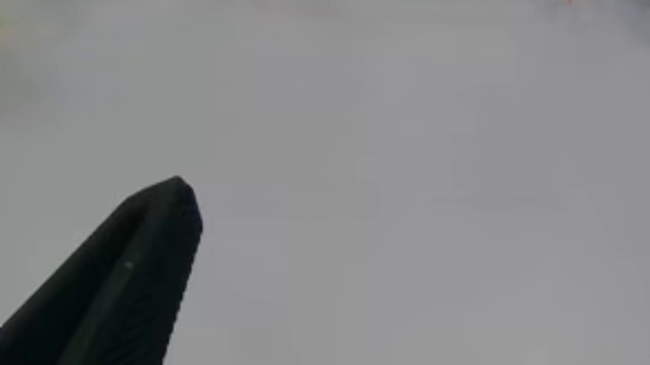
closest to lens, the surface at [16, 199] or the surface at [535, 274]: The surface at [535, 274].
the surface at [597, 143] range from camera: 360 mm.
the surface at [419, 148] camera distance: 366 mm.
range to the surface at [484, 81]: 410 mm.
the surface at [437, 130] distance from viewpoint: 377 mm.
the surface at [466, 96] camera depth: 399 mm.
